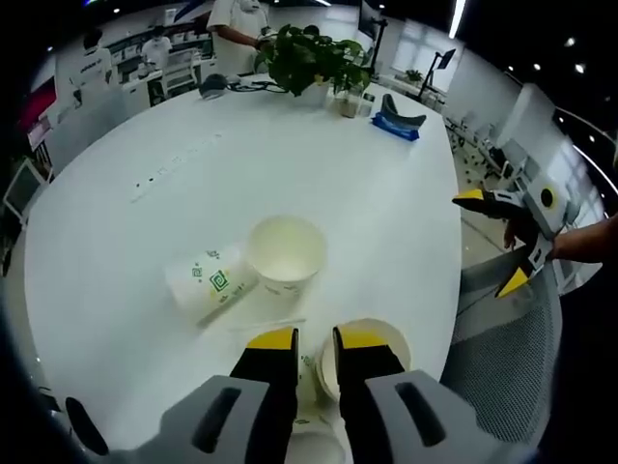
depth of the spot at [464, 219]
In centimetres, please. 177 cm
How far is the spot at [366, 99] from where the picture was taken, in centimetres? 62 cm
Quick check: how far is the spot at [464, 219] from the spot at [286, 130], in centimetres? 214 cm
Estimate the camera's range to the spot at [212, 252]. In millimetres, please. 189 mm
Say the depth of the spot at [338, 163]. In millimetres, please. 421 mm
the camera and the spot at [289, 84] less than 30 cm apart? No
